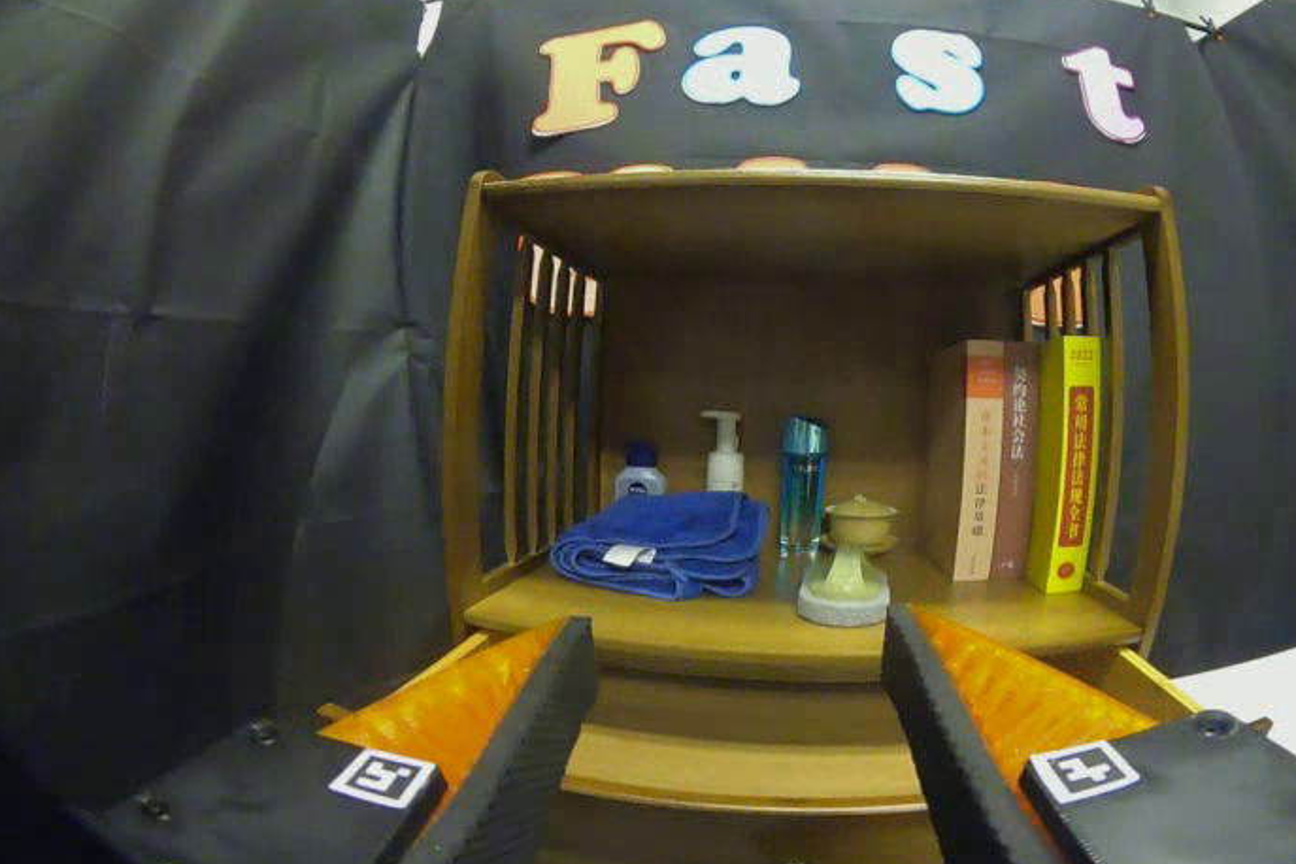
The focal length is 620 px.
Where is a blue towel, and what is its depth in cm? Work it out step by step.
Position in the image: (702, 529)
Opposite edges: (553, 546), (759, 546)
Size in pixels = 759 - 553 = 206 px
Real size ≈ 19.8 cm
Distance from the camera = focal length × real size / size in pixels = 620 × 19.8 / 206 = 59.6 cm
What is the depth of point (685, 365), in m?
0.814
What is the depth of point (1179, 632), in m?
0.914
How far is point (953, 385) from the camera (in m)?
0.655
